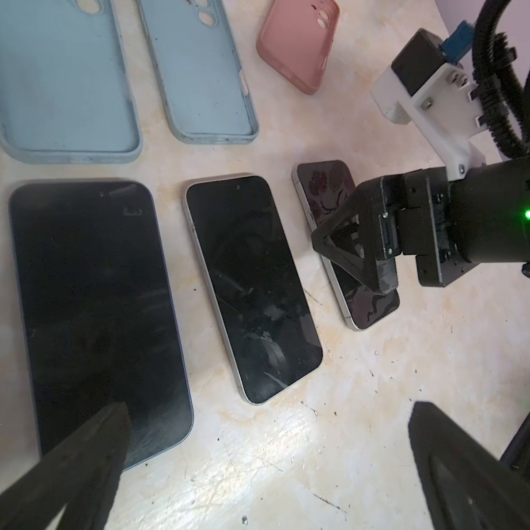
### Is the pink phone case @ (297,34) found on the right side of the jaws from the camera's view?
yes

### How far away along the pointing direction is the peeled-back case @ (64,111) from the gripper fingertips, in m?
0.141 meters.

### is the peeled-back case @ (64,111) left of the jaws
yes

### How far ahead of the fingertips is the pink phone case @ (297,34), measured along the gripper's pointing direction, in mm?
The pink phone case @ (297,34) is 326 millimeters ahead.

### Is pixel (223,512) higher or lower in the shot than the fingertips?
Pixel (223,512) is lower in the shot.

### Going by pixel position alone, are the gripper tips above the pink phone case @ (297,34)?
No.

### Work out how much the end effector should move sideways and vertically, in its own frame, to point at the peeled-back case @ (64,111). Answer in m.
The sideways and vertical offset from the gripper's axis to the peeled-back case @ (64,111) is 0.124 meters to the left and 0.078 meters up.

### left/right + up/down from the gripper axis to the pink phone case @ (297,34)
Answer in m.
To line the gripper up with the pink phone case @ (297,34) in its own frame, it should move 0.036 meters to the right and 0.142 meters up.

